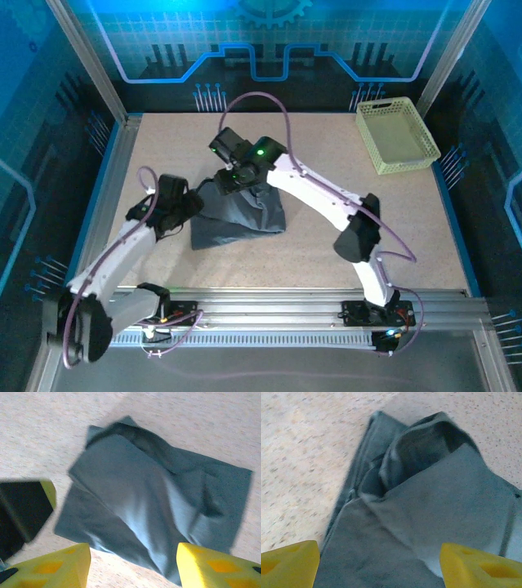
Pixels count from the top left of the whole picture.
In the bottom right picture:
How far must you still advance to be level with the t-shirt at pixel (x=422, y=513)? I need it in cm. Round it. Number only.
6
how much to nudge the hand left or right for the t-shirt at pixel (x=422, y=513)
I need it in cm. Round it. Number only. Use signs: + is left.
-4
